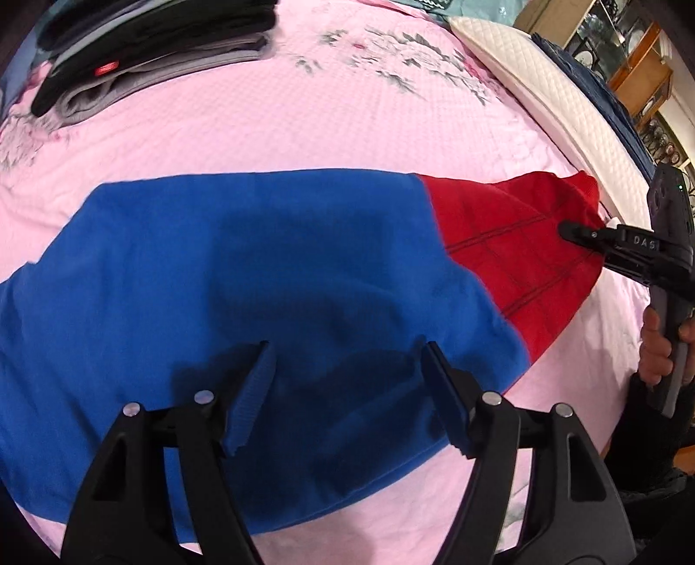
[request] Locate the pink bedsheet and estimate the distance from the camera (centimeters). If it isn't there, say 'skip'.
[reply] (304, 121), 19cm
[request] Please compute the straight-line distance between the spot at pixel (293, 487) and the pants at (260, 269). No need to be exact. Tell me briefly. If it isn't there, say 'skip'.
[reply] 10cm or so.
